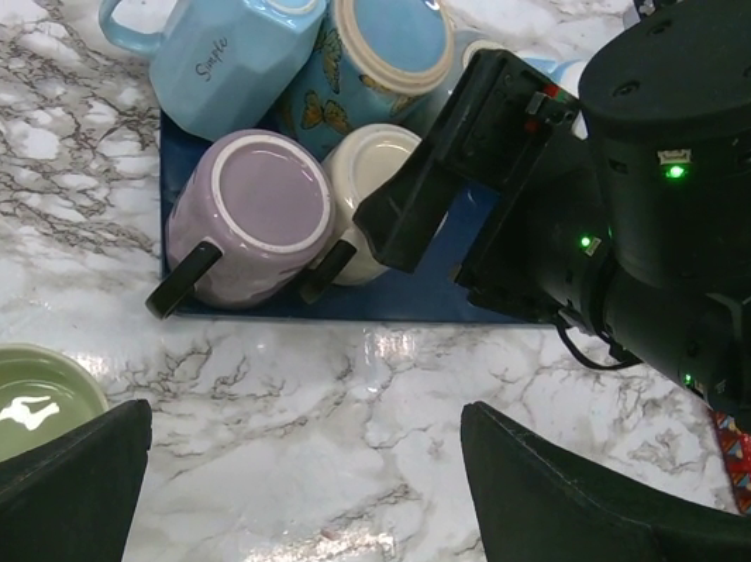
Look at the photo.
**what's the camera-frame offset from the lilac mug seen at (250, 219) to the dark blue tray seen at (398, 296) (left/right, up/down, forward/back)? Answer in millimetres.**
Right 96 millimeters; down 30 millimeters; forward 133 millimeters

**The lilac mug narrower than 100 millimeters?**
Yes

